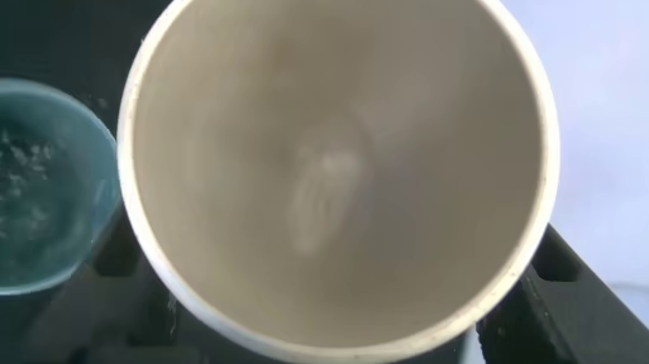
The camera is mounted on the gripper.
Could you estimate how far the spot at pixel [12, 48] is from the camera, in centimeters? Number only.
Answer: 20.7
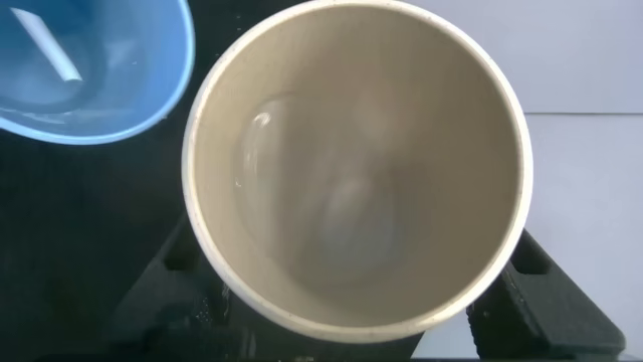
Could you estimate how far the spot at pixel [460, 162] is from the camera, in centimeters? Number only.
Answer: 9.3
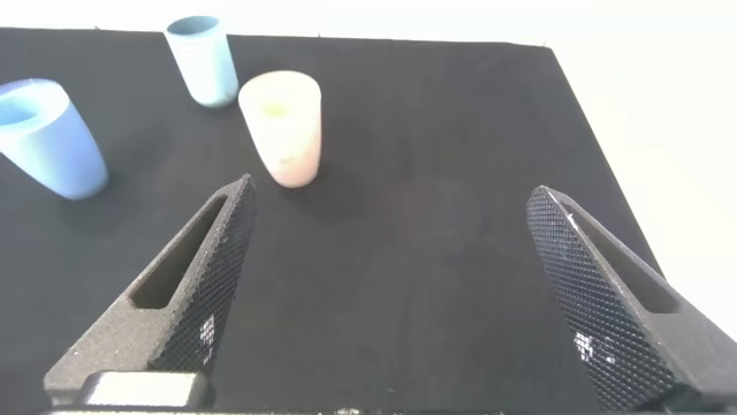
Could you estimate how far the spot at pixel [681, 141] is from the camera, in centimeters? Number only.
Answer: 47.5
